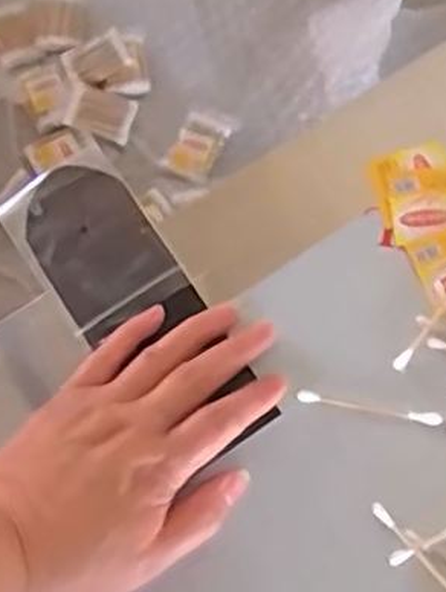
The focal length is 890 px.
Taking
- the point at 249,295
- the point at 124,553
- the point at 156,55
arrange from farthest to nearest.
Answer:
the point at 156,55
the point at 249,295
the point at 124,553

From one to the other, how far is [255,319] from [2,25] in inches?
29.07

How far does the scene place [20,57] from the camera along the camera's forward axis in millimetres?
1006

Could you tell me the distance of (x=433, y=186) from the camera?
1.577 ft

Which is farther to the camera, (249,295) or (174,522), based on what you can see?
(249,295)

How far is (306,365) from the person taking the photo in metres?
0.46

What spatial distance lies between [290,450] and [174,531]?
0.07 metres

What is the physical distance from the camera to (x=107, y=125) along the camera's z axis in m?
1.00

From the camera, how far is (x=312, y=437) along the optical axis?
0.45 meters

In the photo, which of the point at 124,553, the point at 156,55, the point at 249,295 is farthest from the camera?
the point at 156,55

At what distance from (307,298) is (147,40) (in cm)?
67.4

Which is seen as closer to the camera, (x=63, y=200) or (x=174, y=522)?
(x=174, y=522)

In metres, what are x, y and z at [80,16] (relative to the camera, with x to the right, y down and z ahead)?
(-0.171, -0.334, 1.044)

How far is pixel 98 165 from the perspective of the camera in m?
0.50

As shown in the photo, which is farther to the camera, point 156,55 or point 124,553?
point 156,55

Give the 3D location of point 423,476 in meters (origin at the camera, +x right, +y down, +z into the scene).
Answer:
(0.098, 0.087, 0.438)

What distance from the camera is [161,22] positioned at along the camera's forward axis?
107.2 cm

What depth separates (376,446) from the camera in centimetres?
44.5

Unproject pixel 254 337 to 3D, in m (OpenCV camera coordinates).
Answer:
(0.016, 0.021, 0.459)

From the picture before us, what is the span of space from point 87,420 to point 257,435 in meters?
0.08

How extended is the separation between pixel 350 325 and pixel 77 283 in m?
0.15

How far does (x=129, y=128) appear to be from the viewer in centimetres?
97.9
